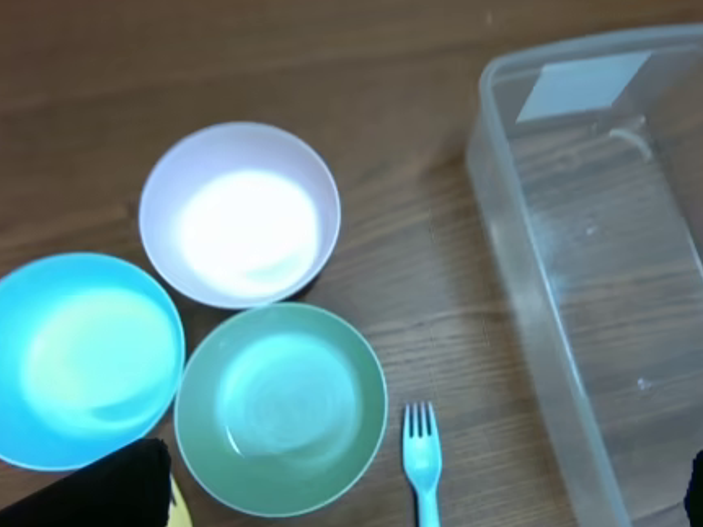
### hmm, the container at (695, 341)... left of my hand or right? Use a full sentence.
From the hand's current position, the container at (695, 341) is to the right.

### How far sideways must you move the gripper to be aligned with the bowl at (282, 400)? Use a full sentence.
The horizontal offset in the image from the tool tip to the bowl at (282, 400) is 97 mm to the left.

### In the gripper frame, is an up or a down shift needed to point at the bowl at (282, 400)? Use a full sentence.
For pointing at the bowl at (282, 400), the required vertical shift in the end effector's frame is down.

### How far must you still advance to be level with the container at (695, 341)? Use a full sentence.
Looking down the gripper's axis, the fingertips are behind the container at (695, 341) by 271 mm.

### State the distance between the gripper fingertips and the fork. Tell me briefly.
Distance from the fingertips to the fork: 267 mm.

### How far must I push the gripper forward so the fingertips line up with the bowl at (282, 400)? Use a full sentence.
Only counting the approach direction, the bowl at (282, 400) is forward of the fingertip plane by 205 mm.

